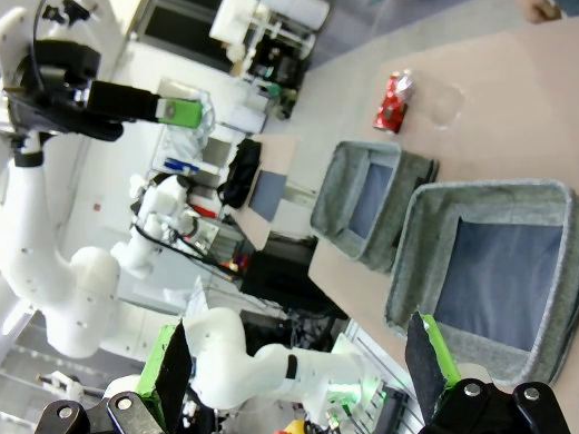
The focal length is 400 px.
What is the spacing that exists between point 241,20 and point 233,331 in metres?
4.700

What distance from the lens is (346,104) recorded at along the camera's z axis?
3.507 m

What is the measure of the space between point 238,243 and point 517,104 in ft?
6.384

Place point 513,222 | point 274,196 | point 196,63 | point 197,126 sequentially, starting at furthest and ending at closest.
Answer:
1. point 196,63
2. point 274,196
3. point 513,222
4. point 197,126

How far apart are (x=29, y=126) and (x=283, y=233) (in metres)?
1.920

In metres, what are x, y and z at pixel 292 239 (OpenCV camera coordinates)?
(0.016, 0.125, 2.225)

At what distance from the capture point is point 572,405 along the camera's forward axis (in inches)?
12.61

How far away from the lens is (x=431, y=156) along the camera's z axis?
0.714 metres

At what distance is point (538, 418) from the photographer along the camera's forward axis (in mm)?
76

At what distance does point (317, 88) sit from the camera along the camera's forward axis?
441.4 cm

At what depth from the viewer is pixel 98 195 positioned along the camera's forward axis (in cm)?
566.8

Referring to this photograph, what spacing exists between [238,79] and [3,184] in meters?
3.498

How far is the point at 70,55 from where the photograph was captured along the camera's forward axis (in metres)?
0.320

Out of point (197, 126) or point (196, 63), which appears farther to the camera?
point (196, 63)

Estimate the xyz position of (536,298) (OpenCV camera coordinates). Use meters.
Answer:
(0.294, 0.095, 0.414)

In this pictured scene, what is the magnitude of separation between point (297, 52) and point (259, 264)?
393.8 centimetres

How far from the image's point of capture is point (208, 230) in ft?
7.727

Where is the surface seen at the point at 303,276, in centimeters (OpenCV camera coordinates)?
(7.2, 30.4, 206.2)

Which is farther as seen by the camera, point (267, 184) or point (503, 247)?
point (267, 184)

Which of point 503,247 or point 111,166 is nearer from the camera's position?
point 503,247

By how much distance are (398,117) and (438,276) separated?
39.8 centimetres

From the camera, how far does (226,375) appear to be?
0.761 m

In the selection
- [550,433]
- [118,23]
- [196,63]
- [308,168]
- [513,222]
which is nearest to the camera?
[550,433]
